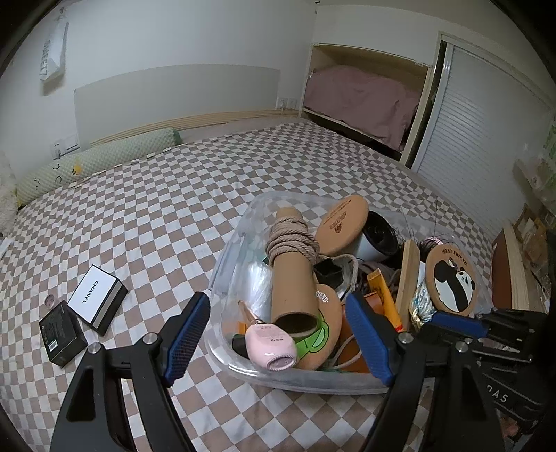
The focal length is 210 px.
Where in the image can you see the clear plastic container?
[222, 264]

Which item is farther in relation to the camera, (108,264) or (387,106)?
(387,106)

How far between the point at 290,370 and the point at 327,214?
23.4 cm

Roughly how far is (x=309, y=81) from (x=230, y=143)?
81.0cm

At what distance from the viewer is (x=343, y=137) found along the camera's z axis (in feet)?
3.81

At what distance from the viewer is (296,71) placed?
1090 millimetres

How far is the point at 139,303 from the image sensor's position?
1.122 ft

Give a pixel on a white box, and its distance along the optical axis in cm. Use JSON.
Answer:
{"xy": [97, 299], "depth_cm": 28.2}

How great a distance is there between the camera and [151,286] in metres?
0.38

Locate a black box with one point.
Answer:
[61,332]

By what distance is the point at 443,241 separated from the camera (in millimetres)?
290

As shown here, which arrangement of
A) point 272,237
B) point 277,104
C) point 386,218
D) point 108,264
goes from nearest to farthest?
1. point 272,237
2. point 386,218
3. point 108,264
4. point 277,104

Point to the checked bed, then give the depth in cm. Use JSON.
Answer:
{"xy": [156, 209], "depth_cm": 54.5}

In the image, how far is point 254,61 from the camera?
0.90 metres

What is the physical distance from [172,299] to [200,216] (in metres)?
0.25

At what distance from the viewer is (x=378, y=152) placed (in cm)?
109.7

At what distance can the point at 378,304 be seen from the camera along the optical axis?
0.17 metres

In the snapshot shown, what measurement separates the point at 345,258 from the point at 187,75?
1.11m

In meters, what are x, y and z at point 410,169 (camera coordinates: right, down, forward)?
(0.732, -0.371, 0.945)

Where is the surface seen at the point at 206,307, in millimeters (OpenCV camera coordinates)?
(-35, 35, 101)

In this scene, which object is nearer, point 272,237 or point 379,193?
point 272,237
